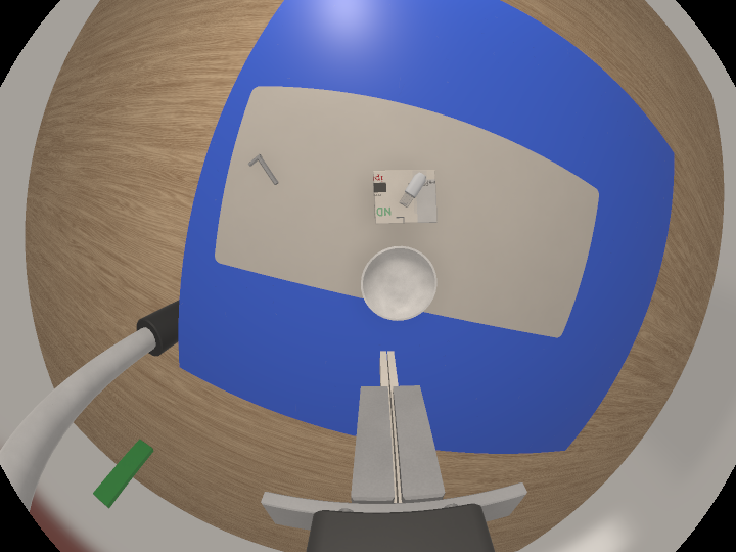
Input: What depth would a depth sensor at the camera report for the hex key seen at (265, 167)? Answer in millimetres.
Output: It's roughly 343 mm from the lens.
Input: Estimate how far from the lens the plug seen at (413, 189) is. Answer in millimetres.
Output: It's 287 mm away.
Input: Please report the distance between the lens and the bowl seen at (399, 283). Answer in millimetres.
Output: It's 381 mm away.
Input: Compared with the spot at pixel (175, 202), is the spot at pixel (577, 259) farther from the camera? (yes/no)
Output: No.
